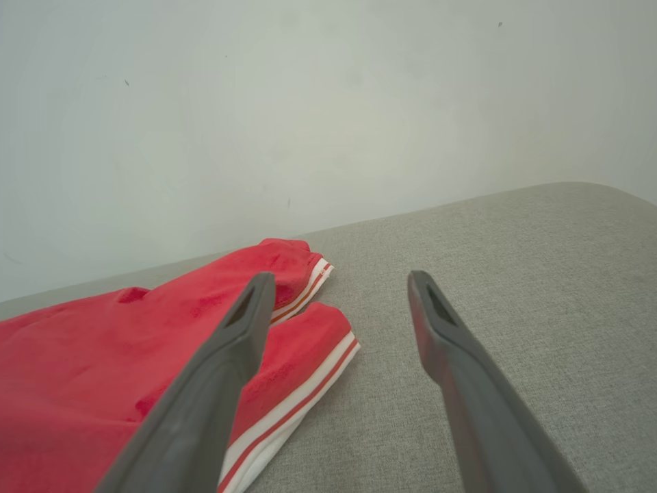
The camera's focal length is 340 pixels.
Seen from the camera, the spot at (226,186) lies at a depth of 56.4 centimeters.
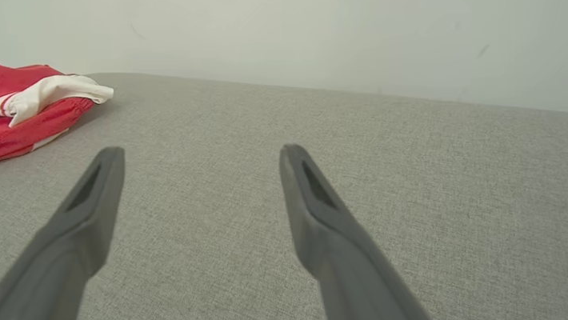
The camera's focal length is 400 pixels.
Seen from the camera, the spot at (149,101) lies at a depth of 43.7 centimeters.
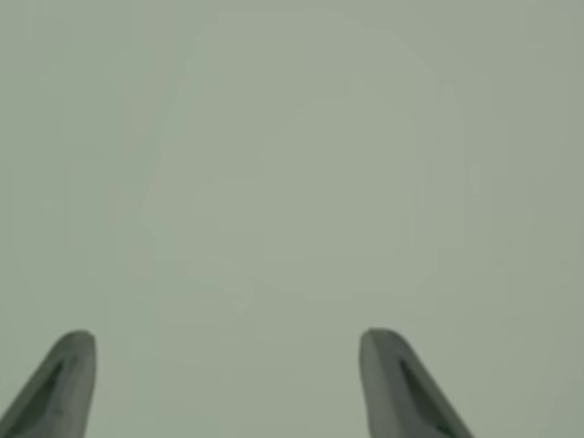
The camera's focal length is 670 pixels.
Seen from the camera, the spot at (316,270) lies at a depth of 54.8 centimeters.
